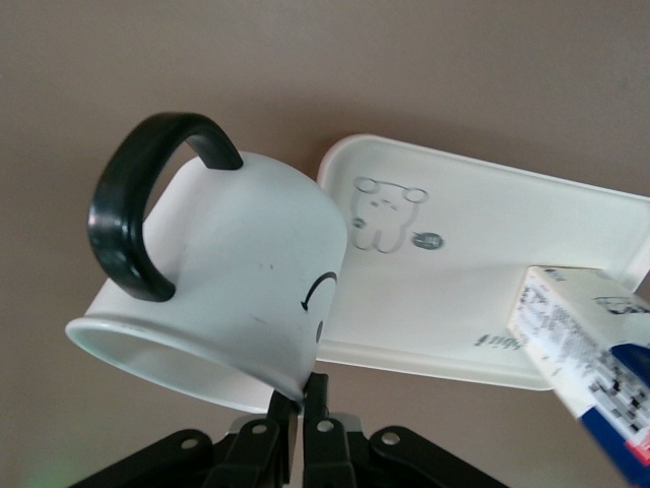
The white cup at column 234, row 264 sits 13.1 cm from the camera.
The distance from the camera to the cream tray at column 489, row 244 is 34.4 cm.
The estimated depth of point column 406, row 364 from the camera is 39.9 cm.
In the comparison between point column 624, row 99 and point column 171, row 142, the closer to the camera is point column 171, row 142.
